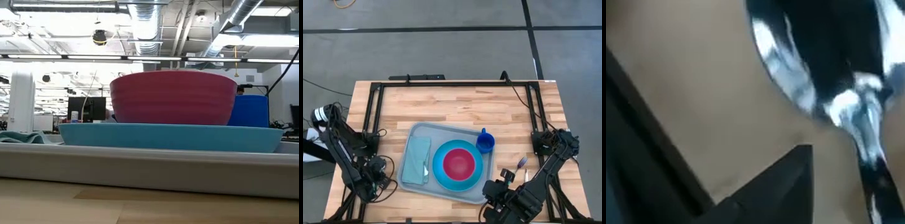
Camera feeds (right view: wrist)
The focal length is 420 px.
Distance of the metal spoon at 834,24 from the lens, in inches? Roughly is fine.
Roughly 4 inches.
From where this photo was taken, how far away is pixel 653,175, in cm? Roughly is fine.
Roughly 11 centimeters.
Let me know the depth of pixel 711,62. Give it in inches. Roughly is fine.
5 inches from the camera.
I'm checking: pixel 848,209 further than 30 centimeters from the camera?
no
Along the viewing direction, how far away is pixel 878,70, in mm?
It's 95 millimeters away.
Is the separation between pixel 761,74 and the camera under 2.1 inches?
no
